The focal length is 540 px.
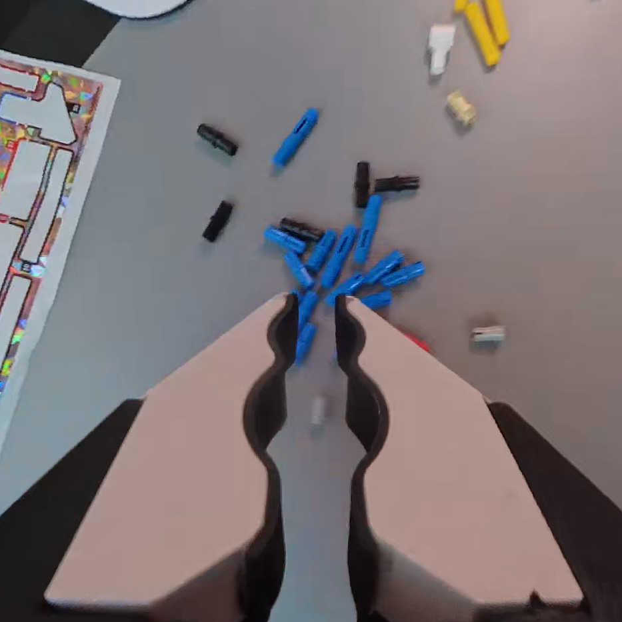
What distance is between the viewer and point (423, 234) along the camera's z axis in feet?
0.65

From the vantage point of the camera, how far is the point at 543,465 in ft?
0.26

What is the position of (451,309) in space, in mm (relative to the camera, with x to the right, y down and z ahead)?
(51, 1, 194)

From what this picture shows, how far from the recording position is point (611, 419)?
0.593ft

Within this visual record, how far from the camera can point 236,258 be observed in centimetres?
20.7

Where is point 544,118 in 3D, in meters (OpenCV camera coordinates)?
(0.084, -0.067, 0.198)

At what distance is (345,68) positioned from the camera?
0.692ft

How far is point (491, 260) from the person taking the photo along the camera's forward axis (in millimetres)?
194

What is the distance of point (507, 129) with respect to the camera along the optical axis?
199mm

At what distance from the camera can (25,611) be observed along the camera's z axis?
0.06 m

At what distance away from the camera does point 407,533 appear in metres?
0.07
